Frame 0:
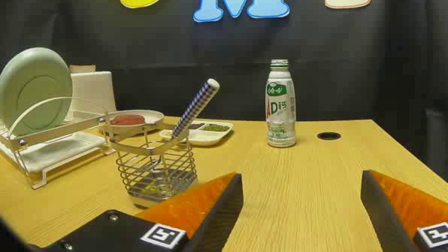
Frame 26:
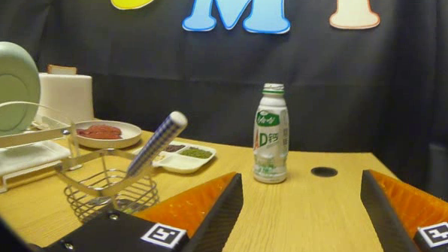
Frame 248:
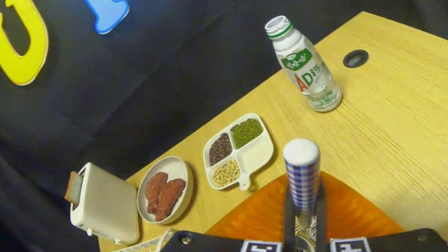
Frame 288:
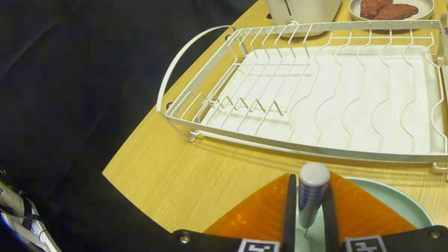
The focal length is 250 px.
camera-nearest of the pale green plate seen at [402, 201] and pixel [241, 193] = the pale green plate seen at [402, 201]
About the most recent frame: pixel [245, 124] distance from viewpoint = 0.380 metres
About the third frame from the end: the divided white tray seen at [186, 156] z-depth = 0.528 metres
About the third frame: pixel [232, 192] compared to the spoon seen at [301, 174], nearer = the spoon seen at [301, 174]
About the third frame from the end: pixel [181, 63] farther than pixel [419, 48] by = 0.256 metres
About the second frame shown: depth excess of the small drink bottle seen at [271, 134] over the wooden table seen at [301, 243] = 0.172 metres
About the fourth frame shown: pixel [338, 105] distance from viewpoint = 0.316 metres
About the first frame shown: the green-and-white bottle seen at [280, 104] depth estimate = 0.480 metres
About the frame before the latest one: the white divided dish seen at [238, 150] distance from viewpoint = 0.469 metres
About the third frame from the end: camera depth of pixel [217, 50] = 0.760 metres
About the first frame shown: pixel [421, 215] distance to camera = 0.077 metres
